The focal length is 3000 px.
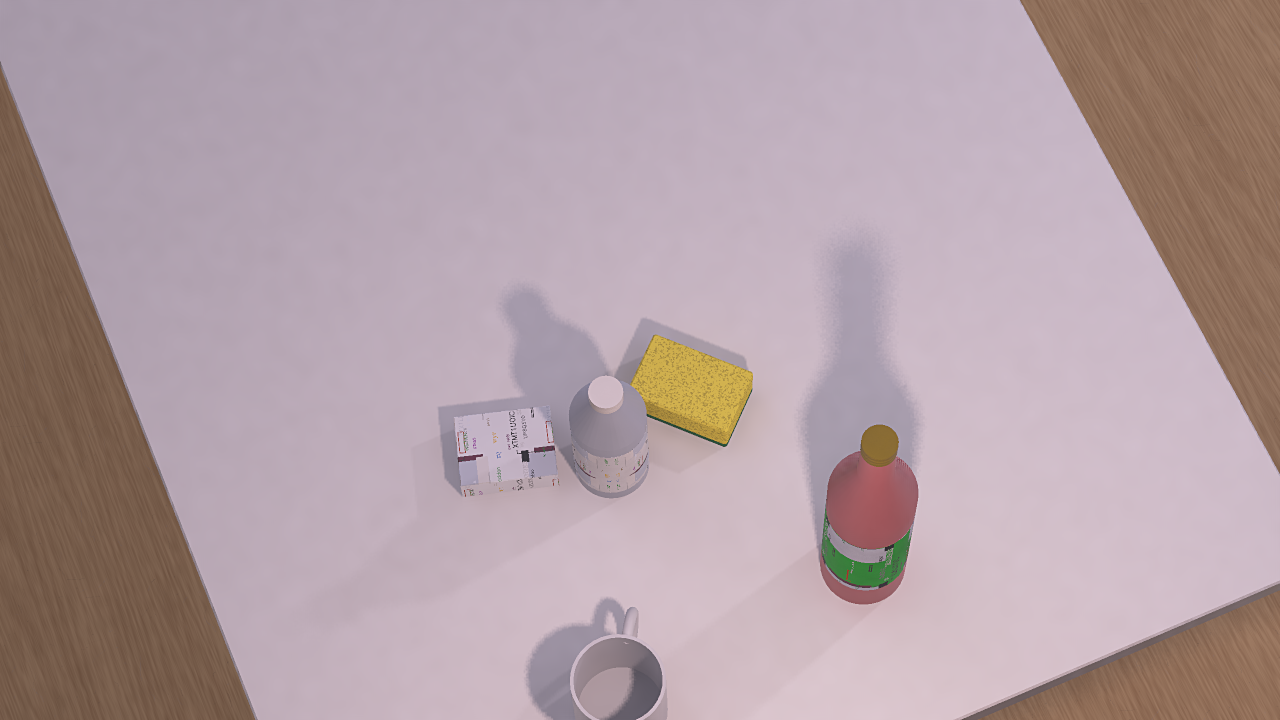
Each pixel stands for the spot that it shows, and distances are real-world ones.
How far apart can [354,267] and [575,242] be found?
0.679 ft

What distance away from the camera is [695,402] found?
8.824 feet

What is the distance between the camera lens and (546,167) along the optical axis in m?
2.827

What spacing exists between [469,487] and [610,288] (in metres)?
0.240

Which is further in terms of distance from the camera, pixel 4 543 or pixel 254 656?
pixel 4 543

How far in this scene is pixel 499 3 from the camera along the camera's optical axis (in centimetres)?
289.7

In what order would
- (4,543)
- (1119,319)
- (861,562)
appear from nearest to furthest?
(861,562)
(1119,319)
(4,543)

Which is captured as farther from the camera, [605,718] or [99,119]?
[99,119]

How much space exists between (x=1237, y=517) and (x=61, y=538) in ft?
4.701

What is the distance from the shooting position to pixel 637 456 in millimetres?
2630

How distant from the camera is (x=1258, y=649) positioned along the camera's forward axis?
11.066 feet

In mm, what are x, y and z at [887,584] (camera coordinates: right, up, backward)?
(216, -196, -2617)

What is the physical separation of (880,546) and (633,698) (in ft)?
0.896

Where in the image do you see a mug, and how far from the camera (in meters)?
(619, 678), 2.628 meters

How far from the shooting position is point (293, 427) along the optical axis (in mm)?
2731

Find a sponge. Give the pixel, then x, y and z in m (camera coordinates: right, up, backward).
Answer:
(692, 390), at (0.047, -0.027, -2.694)

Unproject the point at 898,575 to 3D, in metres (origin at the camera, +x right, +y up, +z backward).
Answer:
(0.226, -0.188, -2.619)

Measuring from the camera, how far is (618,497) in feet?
8.849

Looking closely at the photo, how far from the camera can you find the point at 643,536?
8.802 ft
